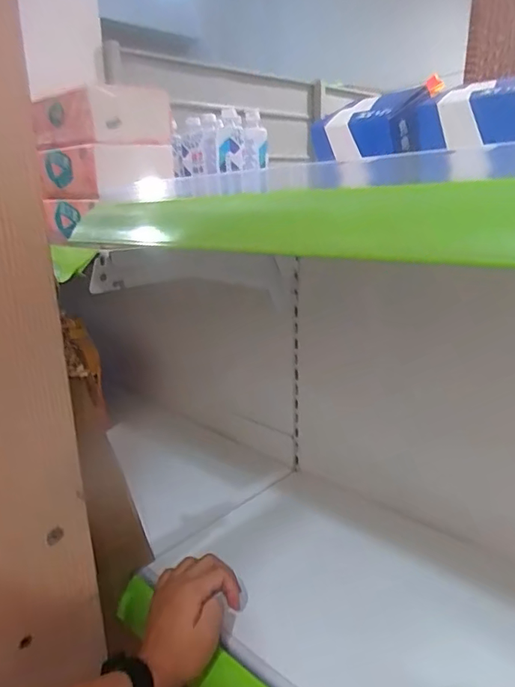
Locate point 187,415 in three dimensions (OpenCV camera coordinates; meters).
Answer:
(-0.125, 0.129, 0.886)

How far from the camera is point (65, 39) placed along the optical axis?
829 mm

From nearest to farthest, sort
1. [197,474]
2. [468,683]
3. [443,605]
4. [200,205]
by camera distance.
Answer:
[200,205], [468,683], [443,605], [197,474]

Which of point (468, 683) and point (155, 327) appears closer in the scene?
point (468, 683)

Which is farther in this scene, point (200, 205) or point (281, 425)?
point (281, 425)

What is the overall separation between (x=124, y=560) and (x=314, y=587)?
216mm

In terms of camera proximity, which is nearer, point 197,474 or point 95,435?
point 95,435

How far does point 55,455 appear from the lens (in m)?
0.410

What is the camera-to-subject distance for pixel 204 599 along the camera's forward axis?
1.597 feet

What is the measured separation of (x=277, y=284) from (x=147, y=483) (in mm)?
353

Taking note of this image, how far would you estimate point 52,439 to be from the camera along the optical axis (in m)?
0.404

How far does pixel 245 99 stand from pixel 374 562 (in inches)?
40.90

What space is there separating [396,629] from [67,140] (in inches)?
22.42

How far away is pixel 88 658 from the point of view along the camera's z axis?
47.8cm

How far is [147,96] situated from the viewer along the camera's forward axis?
44.6cm

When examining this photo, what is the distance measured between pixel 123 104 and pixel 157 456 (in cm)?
55.3

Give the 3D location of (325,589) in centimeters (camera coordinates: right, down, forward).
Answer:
(7.7, 27.8, 56.2)

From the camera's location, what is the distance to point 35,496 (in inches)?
16.03

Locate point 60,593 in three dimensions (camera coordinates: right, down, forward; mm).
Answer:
(-179, 227, 451)

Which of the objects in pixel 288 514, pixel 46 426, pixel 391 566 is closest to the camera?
pixel 46 426

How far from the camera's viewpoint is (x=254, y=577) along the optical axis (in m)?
0.584

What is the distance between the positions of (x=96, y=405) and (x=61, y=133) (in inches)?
10.10

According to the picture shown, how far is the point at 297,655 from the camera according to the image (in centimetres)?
48.4
